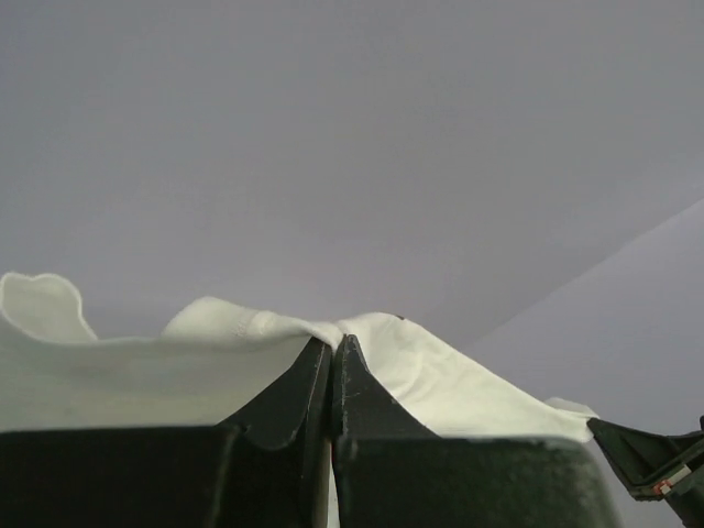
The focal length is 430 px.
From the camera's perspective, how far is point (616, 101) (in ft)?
1.786

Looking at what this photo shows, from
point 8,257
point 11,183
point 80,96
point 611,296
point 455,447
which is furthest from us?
point 611,296

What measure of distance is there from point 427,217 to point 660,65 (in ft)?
1.123

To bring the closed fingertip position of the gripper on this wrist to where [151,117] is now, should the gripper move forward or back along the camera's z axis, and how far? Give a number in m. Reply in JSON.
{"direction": "forward", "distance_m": 0.194}

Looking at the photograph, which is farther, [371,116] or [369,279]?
[369,279]

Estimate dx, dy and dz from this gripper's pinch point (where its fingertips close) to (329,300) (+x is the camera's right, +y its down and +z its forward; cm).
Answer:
(-3.4, 2.3, 46.6)

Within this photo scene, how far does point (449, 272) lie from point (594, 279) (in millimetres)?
389

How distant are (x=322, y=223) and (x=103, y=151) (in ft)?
0.744

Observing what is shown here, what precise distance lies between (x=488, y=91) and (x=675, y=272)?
0.595 metres

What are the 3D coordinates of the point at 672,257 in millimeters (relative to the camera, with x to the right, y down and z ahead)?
(592, -18, 801)

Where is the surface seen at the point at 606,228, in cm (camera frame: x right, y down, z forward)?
(45.9, -7.3, 78.8)

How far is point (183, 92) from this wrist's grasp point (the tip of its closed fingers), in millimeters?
286

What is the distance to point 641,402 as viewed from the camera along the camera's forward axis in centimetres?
78.9

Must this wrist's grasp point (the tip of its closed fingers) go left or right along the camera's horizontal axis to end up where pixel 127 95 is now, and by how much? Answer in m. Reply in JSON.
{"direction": "left", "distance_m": 0.170}

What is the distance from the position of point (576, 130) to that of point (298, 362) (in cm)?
57.8

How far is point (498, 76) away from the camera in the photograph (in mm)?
454

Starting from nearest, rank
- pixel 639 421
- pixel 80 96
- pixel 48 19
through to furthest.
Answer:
1. pixel 48 19
2. pixel 80 96
3. pixel 639 421

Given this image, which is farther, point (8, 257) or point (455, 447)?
point (8, 257)

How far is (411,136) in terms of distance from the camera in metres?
0.454

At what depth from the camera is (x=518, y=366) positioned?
0.932 metres

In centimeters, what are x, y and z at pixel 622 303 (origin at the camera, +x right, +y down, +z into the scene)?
(51.9, 7.0, 83.9)

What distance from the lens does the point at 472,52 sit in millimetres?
424

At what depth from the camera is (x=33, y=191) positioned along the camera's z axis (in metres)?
0.346

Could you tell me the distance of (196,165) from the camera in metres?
0.383

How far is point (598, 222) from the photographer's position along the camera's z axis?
76.3 cm

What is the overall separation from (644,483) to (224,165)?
559 millimetres
